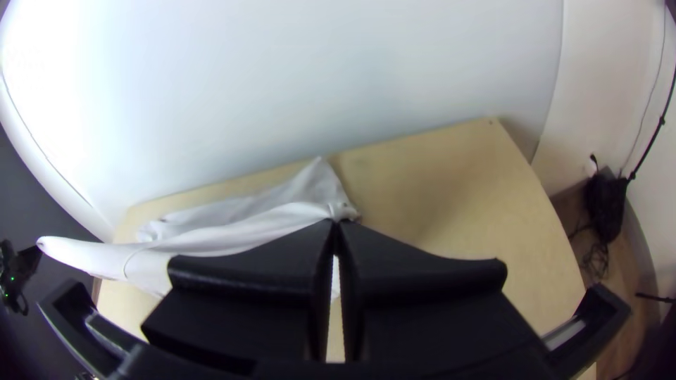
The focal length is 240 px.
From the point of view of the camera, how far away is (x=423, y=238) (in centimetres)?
33.1

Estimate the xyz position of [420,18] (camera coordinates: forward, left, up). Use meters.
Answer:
(0.342, -0.142, 0.242)

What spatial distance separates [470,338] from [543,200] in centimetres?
41.5

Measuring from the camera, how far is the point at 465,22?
0.342 meters

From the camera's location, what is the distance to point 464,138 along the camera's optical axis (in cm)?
43.3

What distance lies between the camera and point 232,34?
33.8 cm

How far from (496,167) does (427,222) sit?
0.555 feet

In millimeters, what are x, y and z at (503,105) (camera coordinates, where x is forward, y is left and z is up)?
(474, -405, 135)

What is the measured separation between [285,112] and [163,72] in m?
0.271

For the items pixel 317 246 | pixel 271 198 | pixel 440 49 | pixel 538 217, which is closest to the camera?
pixel 317 246

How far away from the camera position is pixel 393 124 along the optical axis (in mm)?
496

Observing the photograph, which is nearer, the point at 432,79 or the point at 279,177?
the point at 432,79

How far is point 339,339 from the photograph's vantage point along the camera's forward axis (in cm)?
25.2

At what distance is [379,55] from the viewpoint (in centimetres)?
39.0

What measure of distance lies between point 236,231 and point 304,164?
0.204 m

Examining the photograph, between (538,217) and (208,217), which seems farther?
(208,217)

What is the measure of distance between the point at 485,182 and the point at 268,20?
1.471ft

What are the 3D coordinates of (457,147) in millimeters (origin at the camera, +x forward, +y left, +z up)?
(425, -232, 26)

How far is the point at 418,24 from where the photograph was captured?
1.146 feet

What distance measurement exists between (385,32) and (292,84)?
18.8 centimetres

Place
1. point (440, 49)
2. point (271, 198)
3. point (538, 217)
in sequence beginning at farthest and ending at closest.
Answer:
point (271, 198) > point (440, 49) > point (538, 217)

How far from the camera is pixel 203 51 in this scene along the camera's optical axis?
0.348m

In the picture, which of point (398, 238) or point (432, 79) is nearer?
point (398, 238)
